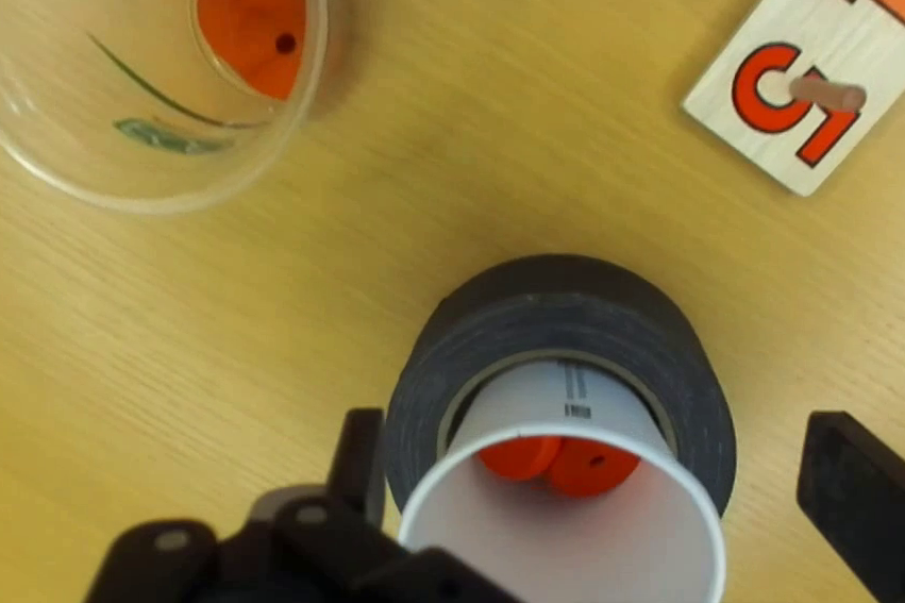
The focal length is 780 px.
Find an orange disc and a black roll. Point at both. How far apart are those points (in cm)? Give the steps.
Orange disc: at (589, 467), depth ≈ 28.3 cm
Black roll: at (547, 307), depth ≈ 25.0 cm
Gap in the image plane ≈ 6.0 cm
Depth gap = 28.3 − 25.0 = 3.3 cm
Straight-line distance = √(gap in the image plane² + depth gap²) = √(6.0² + 3.3²) = 6.8 cm
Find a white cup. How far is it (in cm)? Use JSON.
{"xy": [622, 547], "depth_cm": 25.7}
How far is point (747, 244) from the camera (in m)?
0.283
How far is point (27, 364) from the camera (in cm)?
34.1
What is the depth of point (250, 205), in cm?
30.2
